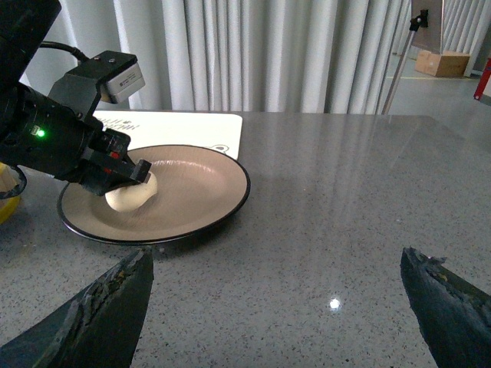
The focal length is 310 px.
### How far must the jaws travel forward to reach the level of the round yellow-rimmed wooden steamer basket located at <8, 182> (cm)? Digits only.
27.2

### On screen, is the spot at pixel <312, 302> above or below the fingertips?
below

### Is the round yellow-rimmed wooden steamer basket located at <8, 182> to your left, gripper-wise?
yes

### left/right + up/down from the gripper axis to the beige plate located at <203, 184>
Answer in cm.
left 6.7 / down 13.9

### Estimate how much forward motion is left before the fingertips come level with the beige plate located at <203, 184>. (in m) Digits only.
0.295

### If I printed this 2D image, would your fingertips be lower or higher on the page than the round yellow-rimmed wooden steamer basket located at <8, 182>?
lower

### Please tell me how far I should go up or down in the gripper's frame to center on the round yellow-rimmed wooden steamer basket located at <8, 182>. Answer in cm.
down 12.4

